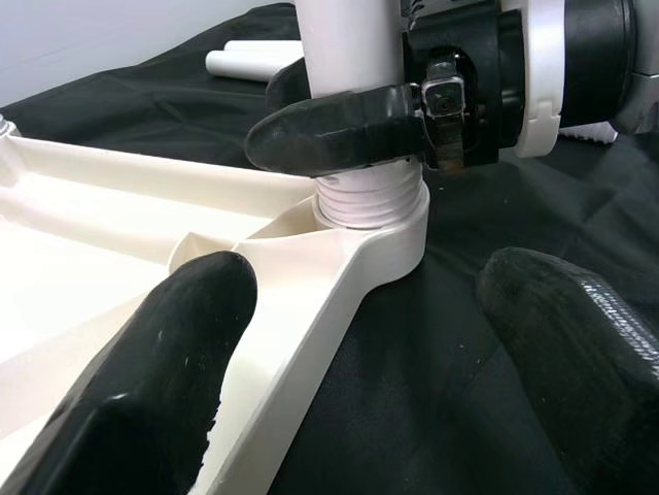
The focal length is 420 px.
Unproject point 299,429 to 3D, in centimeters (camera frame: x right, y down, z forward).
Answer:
(-1.3, 6.6, 15.0)

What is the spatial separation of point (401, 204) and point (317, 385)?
0.260 feet

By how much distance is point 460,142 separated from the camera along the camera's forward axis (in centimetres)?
13.7

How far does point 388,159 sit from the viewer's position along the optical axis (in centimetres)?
14.0

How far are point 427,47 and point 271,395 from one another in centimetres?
11.7

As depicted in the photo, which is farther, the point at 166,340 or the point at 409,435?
the point at 409,435

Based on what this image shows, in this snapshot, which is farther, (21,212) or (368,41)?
(21,212)

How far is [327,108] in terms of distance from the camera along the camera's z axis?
0.439 ft

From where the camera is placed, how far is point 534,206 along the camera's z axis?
0.757ft

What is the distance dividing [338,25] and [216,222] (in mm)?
132

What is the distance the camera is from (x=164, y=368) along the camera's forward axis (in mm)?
59

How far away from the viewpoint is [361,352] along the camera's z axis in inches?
6.82

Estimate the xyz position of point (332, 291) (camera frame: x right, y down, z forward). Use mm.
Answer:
(-1, 17, 154)

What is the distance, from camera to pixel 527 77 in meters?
0.126

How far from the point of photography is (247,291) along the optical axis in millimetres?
95

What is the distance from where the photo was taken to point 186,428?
6.4cm

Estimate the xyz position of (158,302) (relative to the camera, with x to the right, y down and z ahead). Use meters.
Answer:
(-0.030, 0.010, 0.071)

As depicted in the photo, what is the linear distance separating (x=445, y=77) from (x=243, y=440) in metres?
0.119

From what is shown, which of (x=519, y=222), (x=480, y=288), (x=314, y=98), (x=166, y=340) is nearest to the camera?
(x=166, y=340)

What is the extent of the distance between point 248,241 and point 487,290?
0.114m

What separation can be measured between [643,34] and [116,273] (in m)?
0.244

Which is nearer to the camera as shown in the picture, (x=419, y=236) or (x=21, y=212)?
(x=419, y=236)

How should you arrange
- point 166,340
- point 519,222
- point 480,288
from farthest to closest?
point 519,222 → point 480,288 → point 166,340
